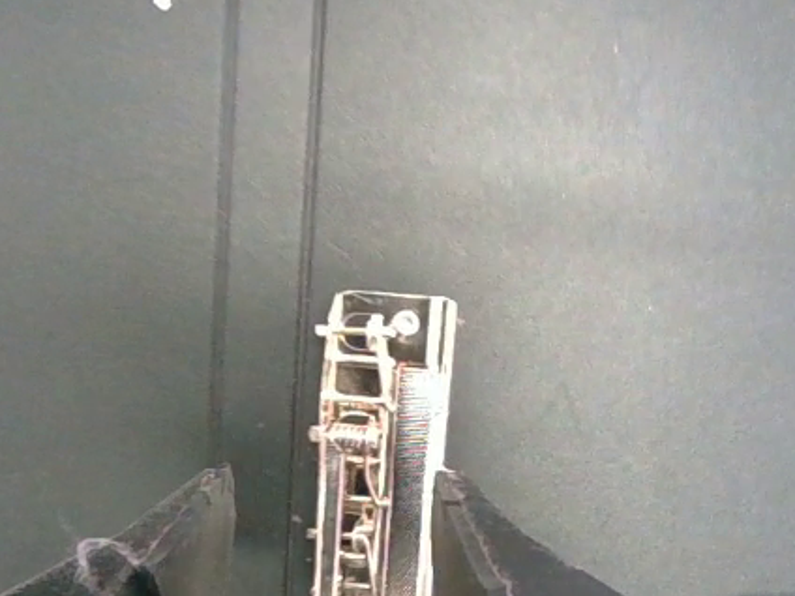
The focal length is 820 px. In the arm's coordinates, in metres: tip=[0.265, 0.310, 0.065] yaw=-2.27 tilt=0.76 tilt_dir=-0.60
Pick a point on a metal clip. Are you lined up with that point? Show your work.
Metal clip: pixel (383, 499)
Spot straight below the gripper: (344, 455)
Gap right in the picture ≈ 0.008 m
Gap up in the picture ≈ -0.011 m
Picture right, in the arm's axes = (cos(yaw), sin(yaw)) = (cos(-2.27), sin(-2.27)) = (-0.644, -0.765)
Picture up, in the arm's axes = (-sin(yaw), cos(yaw)) = (0.765, -0.644)
Move = gap right · picture right + gap up · picture up = 0.008 · (-0.644, -0.765) + (-0.011) · (0.765, -0.644) = (-0.014, 0.001) m
Target = tip + move = (0.265, 0.310) + (-0.014, 0.001) = (0.251, 0.311) m
Distance to move = √((-0.014)² + 0.001²) = 0.014 m
Lined up (within 0.02 m)? 0.014 < 0.02, so yes
